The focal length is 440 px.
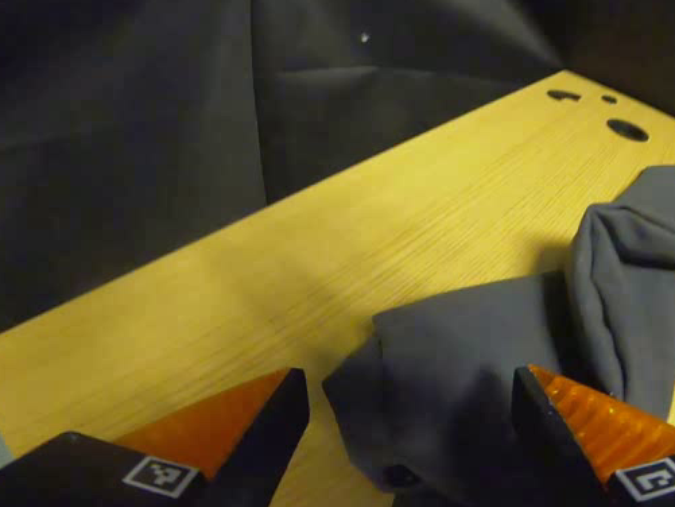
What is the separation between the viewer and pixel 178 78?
0.496 meters

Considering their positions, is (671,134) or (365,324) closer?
(365,324)

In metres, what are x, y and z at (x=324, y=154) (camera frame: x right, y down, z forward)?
(-0.023, -0.169, 0.639)

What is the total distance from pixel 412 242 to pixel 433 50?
1.451ft

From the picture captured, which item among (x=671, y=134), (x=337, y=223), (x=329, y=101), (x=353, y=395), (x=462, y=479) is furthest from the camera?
(x=329, y=101)

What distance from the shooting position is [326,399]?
0.181 m

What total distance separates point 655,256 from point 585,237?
66mm

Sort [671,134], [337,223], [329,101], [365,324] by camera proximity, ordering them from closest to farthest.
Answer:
[365,324]
[337,223]
[671,134]
[329,101]

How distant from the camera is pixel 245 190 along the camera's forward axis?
25.10 inches

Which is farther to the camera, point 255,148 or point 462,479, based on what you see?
point 255,148

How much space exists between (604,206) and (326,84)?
0.470m

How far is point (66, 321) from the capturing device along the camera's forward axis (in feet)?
0.649

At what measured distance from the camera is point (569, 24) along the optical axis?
45.2 centimetres

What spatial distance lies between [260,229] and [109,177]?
1.299 feet

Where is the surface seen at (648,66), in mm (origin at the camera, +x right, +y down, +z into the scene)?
(409, -271, 411)

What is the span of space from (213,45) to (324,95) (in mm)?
180

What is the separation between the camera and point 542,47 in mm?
510

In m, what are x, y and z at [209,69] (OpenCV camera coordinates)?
(-0.179, -0.265, 0.507)

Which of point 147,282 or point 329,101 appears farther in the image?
point 329,101

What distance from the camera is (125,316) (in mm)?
205

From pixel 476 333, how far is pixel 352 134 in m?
0.503

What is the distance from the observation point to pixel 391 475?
0.152 m

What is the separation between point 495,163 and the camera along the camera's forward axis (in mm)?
331
